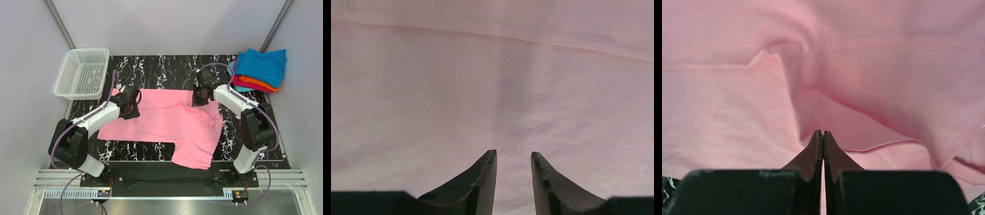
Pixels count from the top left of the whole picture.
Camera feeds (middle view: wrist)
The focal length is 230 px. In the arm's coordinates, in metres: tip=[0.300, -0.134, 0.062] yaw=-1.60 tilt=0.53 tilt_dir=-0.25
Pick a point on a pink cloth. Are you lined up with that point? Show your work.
Pink cloth: pixel (516, 85)
Going straight down, the gripper lands at: (507, 130)
Offset right in the image ~ 0.008 m
Offset up in the image ~ 0.039 m
Image right, in the arm's axes = (cos(yaw), sin(yaw)) = (cos(-1.60), sin(-1.60)) = (-0.029, -1.000)
Image up, in the arm's axes = (-sin(yaw), cos(yaw)) = (1.000, -0.029)
Move = offset right * image right + offset up * image up = 0.008 * (-0.029, -1.000) + 0.039 * (1.000, -0.029) = (0.039, -0.009) m
New position = tip + move = (0.300, -0.134) + (0.039, -0.009) = (0.339, -0.143) m
Length of the move = sqrt(0.039**2 + (-0.009)**2) = 0.040 m
Lined up (within 0.02 m)? 0.040 >= 0.02, so no
